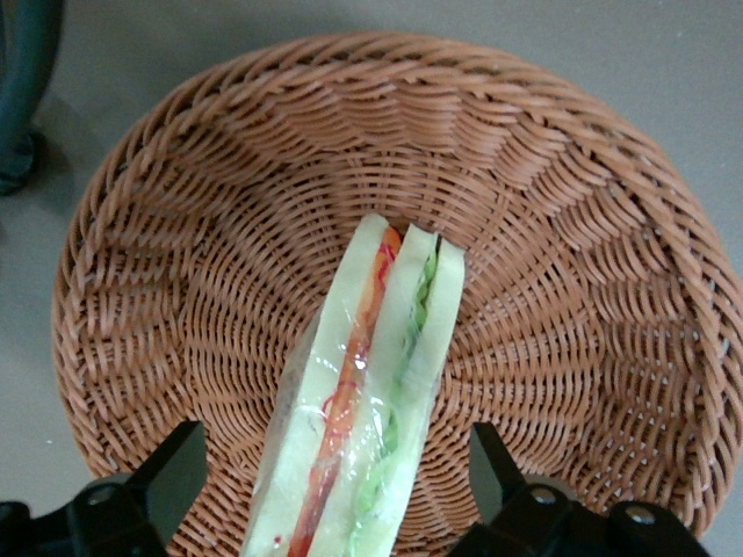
how much left or right till im lined up with the basket seen at (556, 280)
[centimeters] Positive means right. -> +9.6
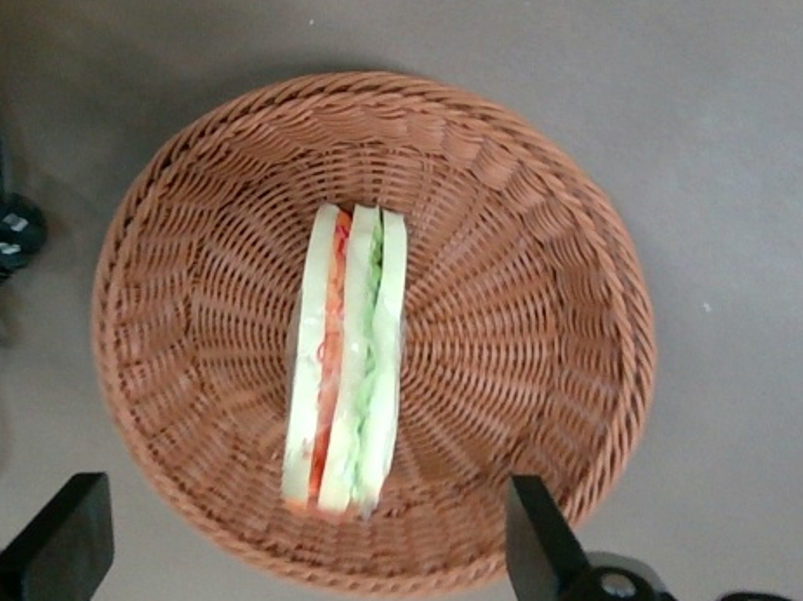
how much left or right till im lined up with the sandwich
[centimeters] Use signs: + is right. -> +0.4
